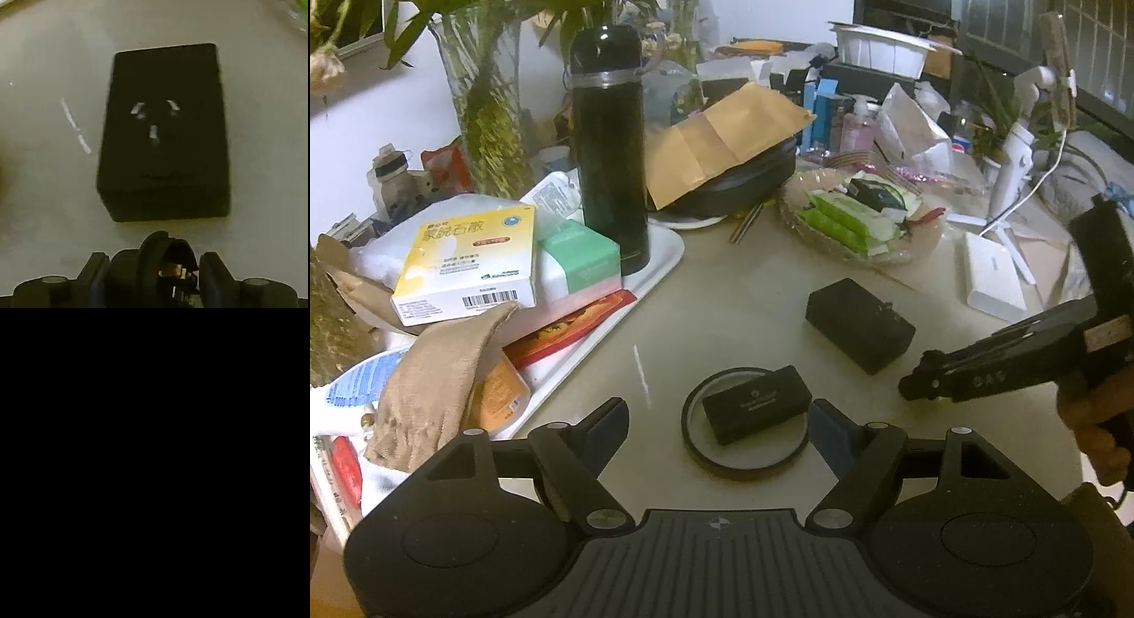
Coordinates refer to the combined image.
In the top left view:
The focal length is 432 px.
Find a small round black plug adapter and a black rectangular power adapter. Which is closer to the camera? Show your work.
Small round black plug adapter: pixel (152, 295), depth ≈ 11.8 cm
Black rectangular power adapter: pixel (166, 132), depth ≈ 17.7 cm
Compare the depths: 11.8 < 17.7
Closer: small round black plug adapter
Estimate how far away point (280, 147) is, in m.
0.201
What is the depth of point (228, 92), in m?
0.227
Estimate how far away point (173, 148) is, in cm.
17.2
